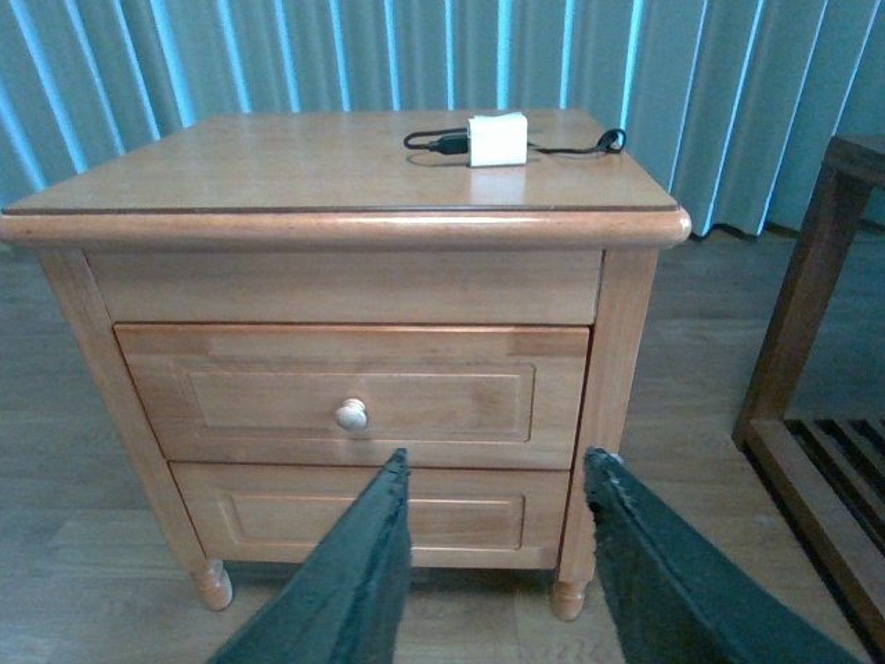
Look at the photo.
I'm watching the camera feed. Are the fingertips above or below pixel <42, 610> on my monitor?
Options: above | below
above
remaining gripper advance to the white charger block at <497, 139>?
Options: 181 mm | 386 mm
386 mm
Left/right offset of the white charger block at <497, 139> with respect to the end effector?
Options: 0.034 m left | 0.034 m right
0.034 m right
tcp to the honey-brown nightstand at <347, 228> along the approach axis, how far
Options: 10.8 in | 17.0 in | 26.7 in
10.8 in
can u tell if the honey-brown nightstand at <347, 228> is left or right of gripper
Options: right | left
left
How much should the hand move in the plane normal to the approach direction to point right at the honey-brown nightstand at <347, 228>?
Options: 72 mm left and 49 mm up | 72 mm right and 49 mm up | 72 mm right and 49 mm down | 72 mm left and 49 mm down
72 mm left and 49 mm down
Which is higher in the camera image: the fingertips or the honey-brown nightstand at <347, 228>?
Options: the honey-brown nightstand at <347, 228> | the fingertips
the honey-brown nightstand at <347, 228>
